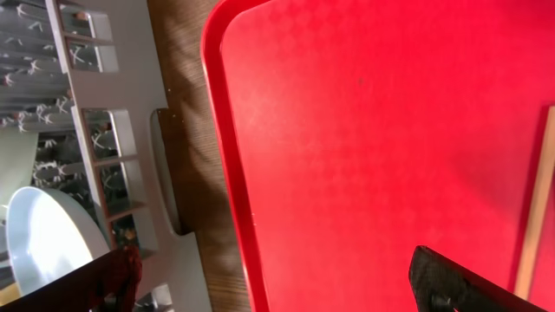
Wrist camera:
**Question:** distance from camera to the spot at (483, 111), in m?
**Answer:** Depth: 0.207 m.

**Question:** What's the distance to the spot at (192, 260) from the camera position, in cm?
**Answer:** It's roughly 33.3 cm from the lens.

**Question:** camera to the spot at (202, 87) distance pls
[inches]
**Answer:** Roughly 12.1 in from the viewpoint.

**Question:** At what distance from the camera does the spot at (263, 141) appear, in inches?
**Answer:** Roughly 11.2 in from the viewpoint.

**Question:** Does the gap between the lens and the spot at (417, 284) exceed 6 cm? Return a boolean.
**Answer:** true

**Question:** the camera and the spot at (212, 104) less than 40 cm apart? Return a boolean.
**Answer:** true

